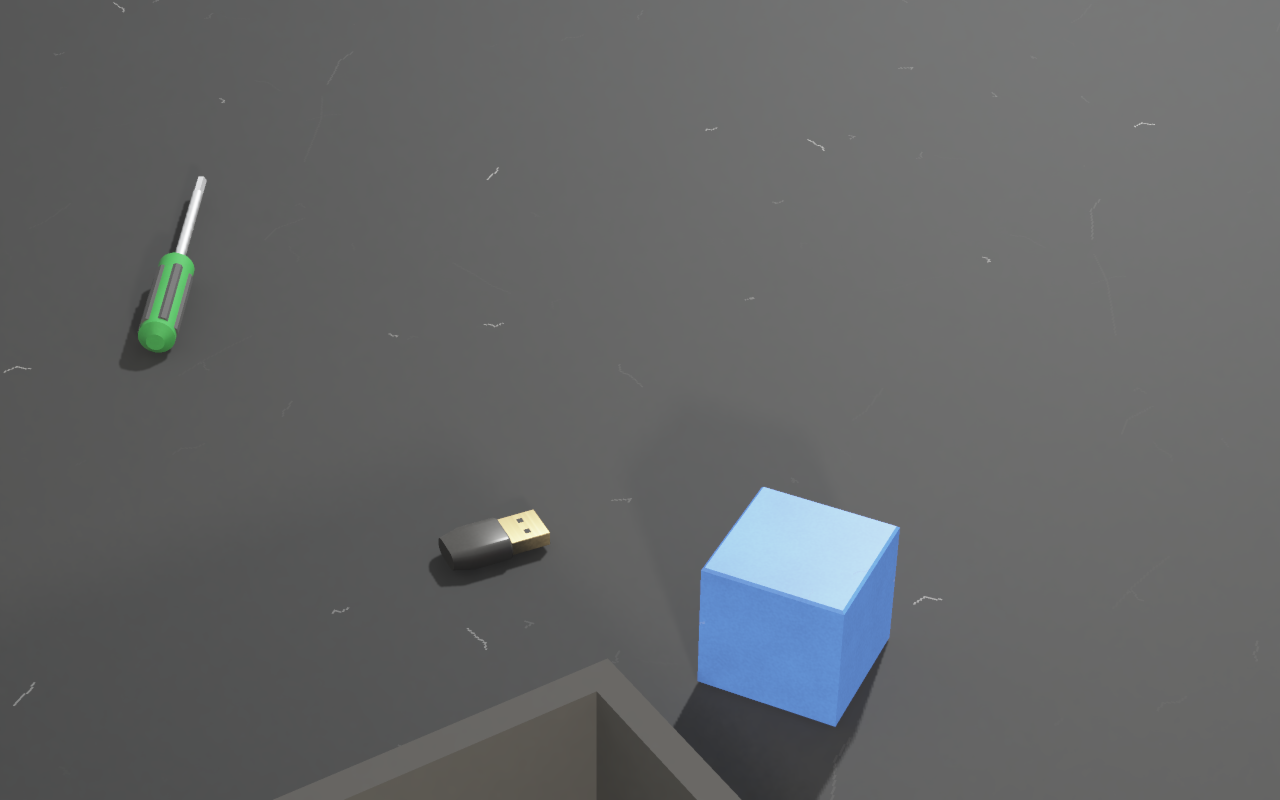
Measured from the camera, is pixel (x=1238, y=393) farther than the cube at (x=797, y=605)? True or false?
True
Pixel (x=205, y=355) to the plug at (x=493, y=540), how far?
141 millimeters
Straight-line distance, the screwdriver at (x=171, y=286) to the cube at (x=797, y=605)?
268 millimeters
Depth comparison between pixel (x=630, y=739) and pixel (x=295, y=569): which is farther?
Pixel (x=295, y=569)
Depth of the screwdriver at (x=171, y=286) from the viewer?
756 millimeters
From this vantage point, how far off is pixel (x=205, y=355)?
746 millimeters
